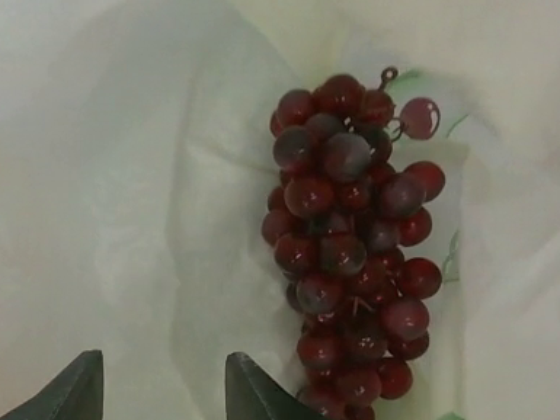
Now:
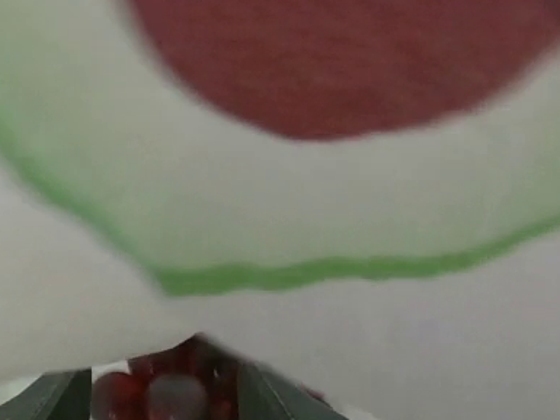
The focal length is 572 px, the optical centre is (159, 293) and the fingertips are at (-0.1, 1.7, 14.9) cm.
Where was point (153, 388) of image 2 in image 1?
[333, 141]
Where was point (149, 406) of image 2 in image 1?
[327, 153]
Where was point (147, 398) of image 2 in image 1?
[326, 148]
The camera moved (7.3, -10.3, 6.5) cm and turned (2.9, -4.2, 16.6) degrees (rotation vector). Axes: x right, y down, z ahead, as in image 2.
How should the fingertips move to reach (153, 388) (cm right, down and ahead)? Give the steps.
In image 1: (333, 141)
Lens distortion: small
With the camera's turn undone = (333, 141) rotated by (-2.9, 4.2, -16.6) degrees = (329, 119)
Shift in y = 119 − 388 = -269 px
Pixels from centre = 119 − 293 = -174 px
Depth = (focal length × move down − pixels from centre × move ahead) / shift = (572 × (-10.3) − (-174) × 6.5) / (-269) = (-5891.6 − (-1131)) / (-269) = -4760.6 / (-269) = 17.7 cm
Right of the camera = (x − centre x) × depth / focal length = (153 − 159) × 17.7 / 572 = -0.2 cm
Down from the camera = (y − centre y) × depth / focal length = (388 − 293) × 17.7 / 572 = 2.9 cm
From the fingertips = (right, down, depth) − fingertips = (-0.2, 2.9, 17.7) − (-0.1, 1.7, 14.9) = (-0.1, 1.2, 2.8) cm
Would the fingertips close on that exact spot? no
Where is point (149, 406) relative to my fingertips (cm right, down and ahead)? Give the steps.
In image 1: (327, 153)
Lens distortion: small
With the camera's turn undone = (327, 153) rotated by (-2.9, 4.2, -16.6) degrees = (327, 132)
Shift in y = 132 − 406 = -274 px
Pixels from centre = 132 − 293 = -161 px
Depth = (focal length × move down − pixels from centre × move ahead) / shift = (572 × (-10.3) − (-161) × 6.5) / (-274) = (-5891.6 − (-1046.5)) / (-274) = -4845.1 / (-274) = 17.7 cm
Right of the camera = (x − centre x) × depth / focal length = (149 − 159) × 17.7 / 572 = -0.3 cm
Down from the camera = (y − centre y) × depth / focal length = (406 − 293) × 17.7 / 572 = 3.5 cm
From the fingertips = (right, down, depth) − fingertips = (-0.3, 3.5, 17.7) − (-0.1, 1.7, 14.9) = (-0.2, 1.8, 2.8) cm
Would the fingertips close on that exact spot? no
